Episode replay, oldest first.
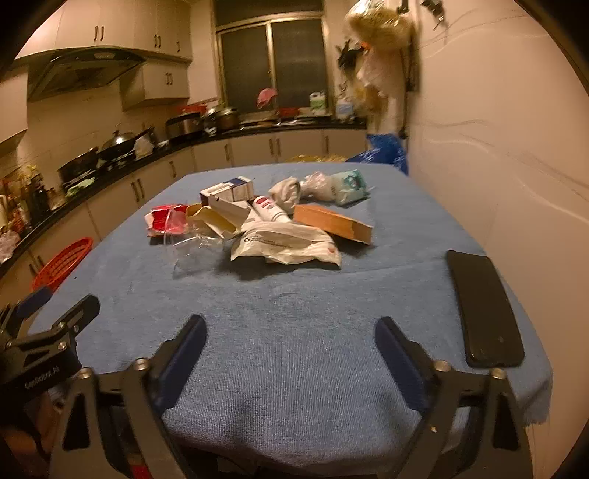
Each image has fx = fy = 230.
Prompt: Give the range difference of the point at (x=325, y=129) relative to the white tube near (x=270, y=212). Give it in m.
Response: 1.145 metres

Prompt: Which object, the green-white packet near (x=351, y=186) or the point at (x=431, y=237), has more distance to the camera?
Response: the green-white packet near (x=351, y=186)

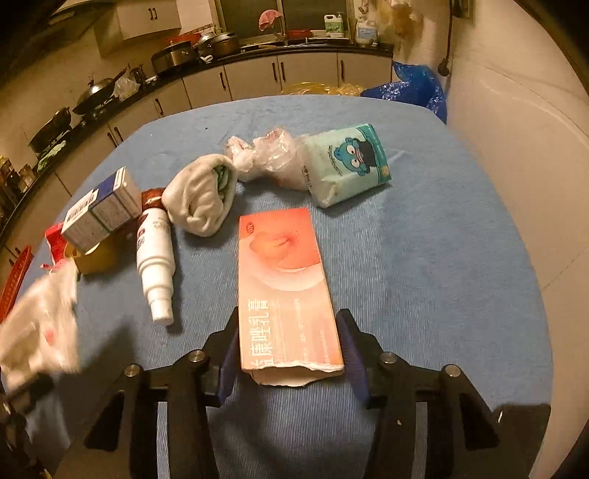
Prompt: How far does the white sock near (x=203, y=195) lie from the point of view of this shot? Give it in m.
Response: 0.143 metres

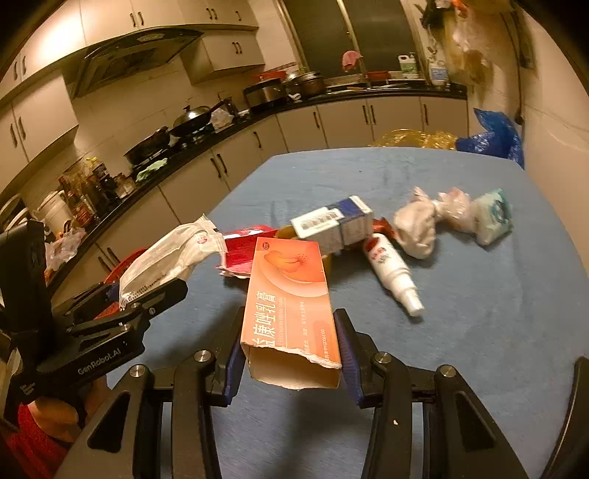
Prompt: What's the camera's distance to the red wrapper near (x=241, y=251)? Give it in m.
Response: 0.283 metres

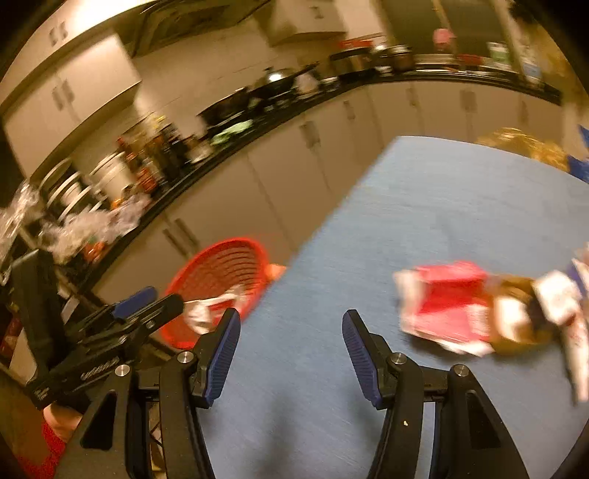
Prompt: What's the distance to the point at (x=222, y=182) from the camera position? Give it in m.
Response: 0.800 metres

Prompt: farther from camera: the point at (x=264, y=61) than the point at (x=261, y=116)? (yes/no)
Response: yes

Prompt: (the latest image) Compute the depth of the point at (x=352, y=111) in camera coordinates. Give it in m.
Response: 1.170 metres

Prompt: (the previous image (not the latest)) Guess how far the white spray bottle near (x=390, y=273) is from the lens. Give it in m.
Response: 0.194 metres

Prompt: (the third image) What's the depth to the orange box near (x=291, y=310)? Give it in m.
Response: 0.103 metres

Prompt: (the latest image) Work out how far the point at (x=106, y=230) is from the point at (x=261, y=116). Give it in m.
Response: 0.839 metres

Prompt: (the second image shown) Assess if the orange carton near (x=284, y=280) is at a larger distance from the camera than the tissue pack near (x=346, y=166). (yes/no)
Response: no

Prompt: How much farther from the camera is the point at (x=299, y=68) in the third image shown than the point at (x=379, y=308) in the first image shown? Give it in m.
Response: 1.360 metres

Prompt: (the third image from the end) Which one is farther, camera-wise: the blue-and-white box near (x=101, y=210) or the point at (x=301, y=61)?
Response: the point at (x=301, y=61)

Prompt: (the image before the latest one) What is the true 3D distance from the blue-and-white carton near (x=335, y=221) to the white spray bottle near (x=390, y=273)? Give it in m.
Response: 0.071 metres

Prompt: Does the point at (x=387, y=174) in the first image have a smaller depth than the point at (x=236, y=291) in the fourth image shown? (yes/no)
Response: no

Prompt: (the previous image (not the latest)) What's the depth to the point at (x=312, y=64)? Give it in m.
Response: 1.548 metres

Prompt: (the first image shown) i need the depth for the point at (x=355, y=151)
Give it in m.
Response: 1.533 metres

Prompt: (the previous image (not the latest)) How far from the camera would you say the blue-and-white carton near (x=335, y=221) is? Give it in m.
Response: 0.207 metres

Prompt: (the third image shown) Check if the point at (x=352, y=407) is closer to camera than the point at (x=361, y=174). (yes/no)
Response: yes

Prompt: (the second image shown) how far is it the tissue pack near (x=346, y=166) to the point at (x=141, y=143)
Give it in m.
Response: 0.422 metres

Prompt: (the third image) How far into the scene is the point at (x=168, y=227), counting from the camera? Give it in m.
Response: 0.953 metres

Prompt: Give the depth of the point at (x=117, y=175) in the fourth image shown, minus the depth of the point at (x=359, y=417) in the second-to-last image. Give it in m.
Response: 0.558 metres

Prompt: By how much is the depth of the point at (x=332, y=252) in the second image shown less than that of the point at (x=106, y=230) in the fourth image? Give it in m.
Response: 0.395 metres

